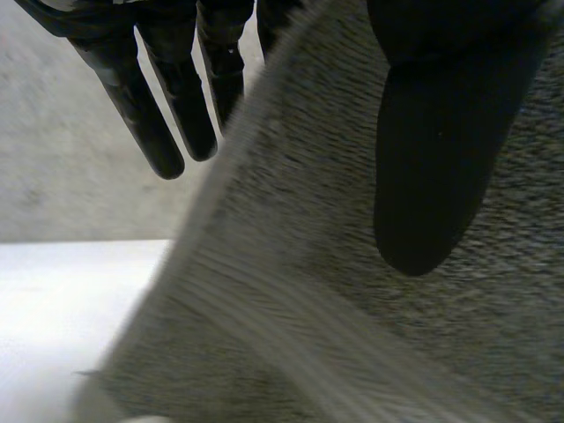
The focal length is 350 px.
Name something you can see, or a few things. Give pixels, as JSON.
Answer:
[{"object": "table", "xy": [71, 299]}, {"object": "towel", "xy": [299, 292]}]

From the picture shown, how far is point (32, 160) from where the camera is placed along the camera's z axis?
1.719ft

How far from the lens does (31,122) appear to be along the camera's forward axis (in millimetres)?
516

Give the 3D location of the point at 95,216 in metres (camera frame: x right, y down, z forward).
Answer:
(-0.336, 0.003, 0.616)

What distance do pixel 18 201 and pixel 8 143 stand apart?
8.6 centimetres

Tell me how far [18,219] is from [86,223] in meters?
0.102

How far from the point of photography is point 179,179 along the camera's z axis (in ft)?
2.501

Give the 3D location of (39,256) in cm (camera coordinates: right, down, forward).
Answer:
(-33.8, 5.9, 47.6)

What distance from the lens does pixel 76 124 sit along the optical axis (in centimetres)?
56.9

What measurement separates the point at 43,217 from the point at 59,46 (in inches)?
10.58

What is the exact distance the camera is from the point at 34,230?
0.540 metres

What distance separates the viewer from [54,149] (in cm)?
54.7

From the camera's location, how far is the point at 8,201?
0.506 metres

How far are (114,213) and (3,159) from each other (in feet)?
0.627

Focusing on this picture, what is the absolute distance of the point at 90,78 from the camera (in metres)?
0.577
